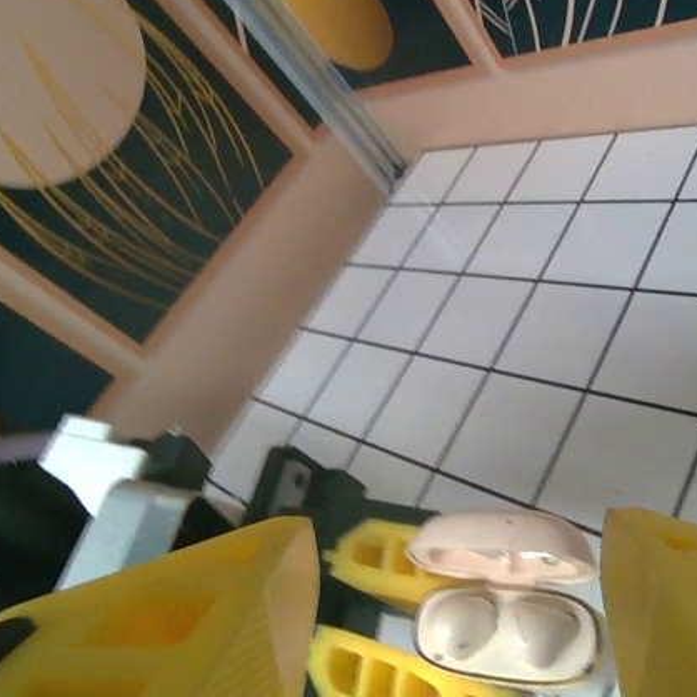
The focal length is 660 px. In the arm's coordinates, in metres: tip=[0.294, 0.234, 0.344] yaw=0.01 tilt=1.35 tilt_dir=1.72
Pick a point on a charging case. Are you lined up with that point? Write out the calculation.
Charging case: pixel (502, 629)
Where the gripper would land if lowered vertically: below the image
Offset right in the image ≈ -0.034 m
Offset up in the image ≈ 0.024 m
Image right, in the arm's axes = (cos(yaw), sin(yaw)) = (cos(0.01), sin(0.01)) = (1.000, 0.010)
Image up, in the arm's axes = (-sin(yaw), cos(yaw)) = (-0.010, 1.000)
Move = offset right × image right + offset up × image up = -0.034 × (1.000, 0.010) + 0.024 × (-0.010, 1.000) = (-0.034, 0.024) m
Target = tip + move = (0.294, 0.234) + (-0.034, 0.024) = (0.260, 0.258) m
Distance to move = √((-0.034)² + 0.024²) = 0.042 m
Lined up (within 0.02 m)? 0.042 ≥ 0.02, so no
